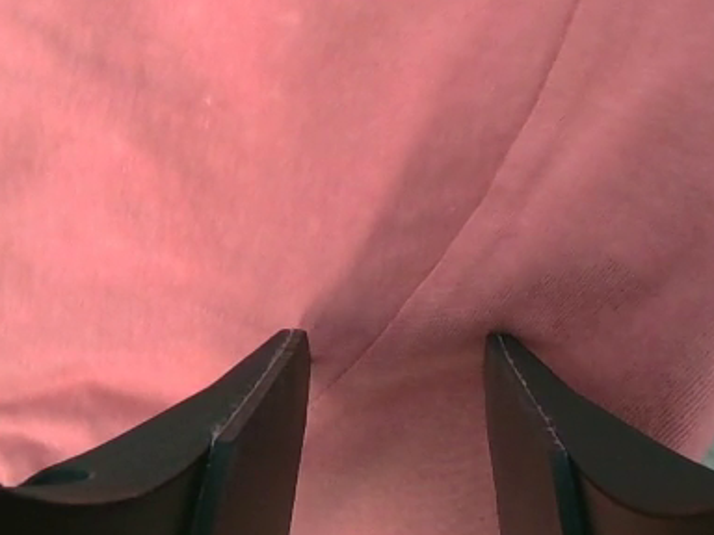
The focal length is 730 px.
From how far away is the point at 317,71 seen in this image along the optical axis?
0.504 feet

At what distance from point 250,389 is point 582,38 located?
3.59 inches

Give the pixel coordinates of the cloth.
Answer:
[274,39]

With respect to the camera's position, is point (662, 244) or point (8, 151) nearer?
point (662, 244)

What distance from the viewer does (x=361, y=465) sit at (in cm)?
16.2

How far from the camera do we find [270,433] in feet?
0.355

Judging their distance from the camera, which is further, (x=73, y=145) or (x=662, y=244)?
(x=73, y=145)

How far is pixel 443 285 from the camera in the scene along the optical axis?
0.493ft

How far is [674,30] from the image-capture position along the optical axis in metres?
0.132

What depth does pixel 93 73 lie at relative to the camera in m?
0.170

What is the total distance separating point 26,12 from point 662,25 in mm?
140

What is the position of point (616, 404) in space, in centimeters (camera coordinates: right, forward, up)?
(5.2, 14.2, -2.7)

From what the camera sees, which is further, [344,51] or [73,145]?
[73,145]

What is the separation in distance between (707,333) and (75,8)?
15.4 cm

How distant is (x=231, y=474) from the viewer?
0.085m

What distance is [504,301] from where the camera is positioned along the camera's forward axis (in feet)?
0.477

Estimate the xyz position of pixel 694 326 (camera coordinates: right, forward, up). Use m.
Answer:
(0.065, 0.136, -0.011)

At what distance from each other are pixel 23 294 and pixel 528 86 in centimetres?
12.9
